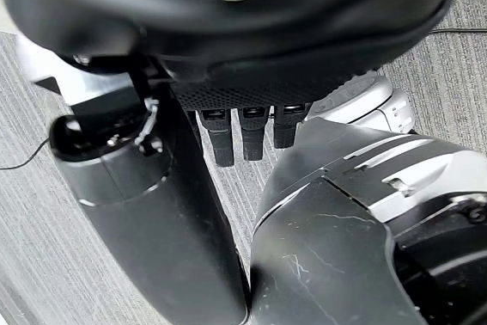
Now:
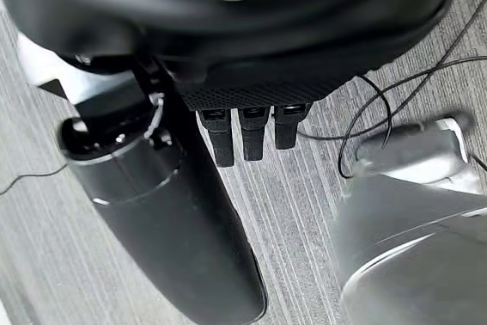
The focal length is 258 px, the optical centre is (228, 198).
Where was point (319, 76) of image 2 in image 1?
on the gripper
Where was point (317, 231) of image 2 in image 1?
hidden
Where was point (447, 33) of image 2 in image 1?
hidden
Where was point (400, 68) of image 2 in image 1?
hidden
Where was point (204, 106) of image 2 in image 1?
on the gripper
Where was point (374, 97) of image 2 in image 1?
hidden
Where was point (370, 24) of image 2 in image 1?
on the gripper
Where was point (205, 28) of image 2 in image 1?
on the gripper
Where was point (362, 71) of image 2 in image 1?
on the gripper
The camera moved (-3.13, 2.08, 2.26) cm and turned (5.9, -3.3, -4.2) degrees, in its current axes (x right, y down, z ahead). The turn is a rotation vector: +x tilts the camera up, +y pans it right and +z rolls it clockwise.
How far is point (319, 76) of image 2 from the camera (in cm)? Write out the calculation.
In image 1: it moves with the camera, so can't triangulate
Depth ≈ 6.8 cm
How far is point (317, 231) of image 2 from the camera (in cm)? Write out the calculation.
In image 1: hidden, so can't triangulate
Depth ≈ 64.4 cm
